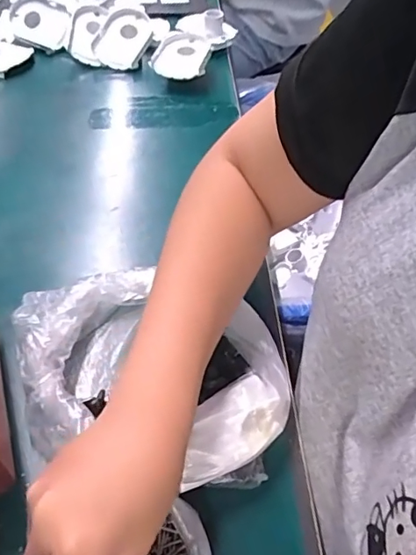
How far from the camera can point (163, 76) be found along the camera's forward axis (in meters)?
0.64

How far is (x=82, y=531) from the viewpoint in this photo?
20.7 cm

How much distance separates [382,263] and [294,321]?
34.5cm

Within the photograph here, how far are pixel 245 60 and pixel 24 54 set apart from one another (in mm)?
688

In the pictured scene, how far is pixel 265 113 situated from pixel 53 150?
0.30 meters

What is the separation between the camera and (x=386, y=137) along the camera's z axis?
0.27 m

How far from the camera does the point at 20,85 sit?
0.64 meters

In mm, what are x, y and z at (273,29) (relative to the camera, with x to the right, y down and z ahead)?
(140, -548, 1196)

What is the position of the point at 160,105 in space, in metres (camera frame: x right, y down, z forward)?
(-0.061, -0.200, 0.617)

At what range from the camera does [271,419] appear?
1.024ft

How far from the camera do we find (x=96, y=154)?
0.55 meters

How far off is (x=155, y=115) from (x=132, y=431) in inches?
17.73

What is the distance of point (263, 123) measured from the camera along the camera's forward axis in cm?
34.4

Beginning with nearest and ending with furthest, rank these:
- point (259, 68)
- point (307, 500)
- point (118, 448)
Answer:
point (118, 448), point (307, 500), point (259, 68)

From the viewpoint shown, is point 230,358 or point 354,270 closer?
point 354,270

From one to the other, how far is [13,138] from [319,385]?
441 millimetres

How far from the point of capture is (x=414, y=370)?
0.26 metres

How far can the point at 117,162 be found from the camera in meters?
0.54

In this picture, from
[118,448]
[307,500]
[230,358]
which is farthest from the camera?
[230,358]

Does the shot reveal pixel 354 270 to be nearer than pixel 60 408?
Yes

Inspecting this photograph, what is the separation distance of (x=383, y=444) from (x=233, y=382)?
102 millimetres

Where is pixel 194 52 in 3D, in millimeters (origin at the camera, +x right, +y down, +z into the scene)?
(-22, -276, 655)

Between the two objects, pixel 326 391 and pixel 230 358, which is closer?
pixel 326 391
